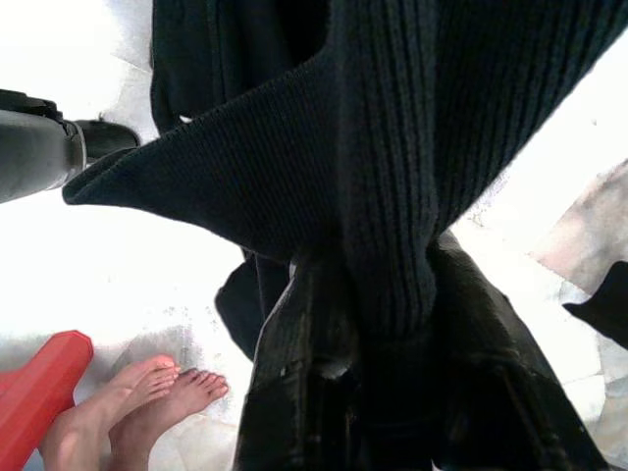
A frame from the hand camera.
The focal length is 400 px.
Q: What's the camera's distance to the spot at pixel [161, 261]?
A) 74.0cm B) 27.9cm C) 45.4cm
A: A
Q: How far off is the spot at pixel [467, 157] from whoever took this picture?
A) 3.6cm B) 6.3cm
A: B
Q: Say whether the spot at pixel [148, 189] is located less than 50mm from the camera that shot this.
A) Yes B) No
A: B
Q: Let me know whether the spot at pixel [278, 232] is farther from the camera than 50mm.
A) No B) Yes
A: B
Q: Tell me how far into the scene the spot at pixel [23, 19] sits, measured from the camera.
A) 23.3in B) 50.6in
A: A
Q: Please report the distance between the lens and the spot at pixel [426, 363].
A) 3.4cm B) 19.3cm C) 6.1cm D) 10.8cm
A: C
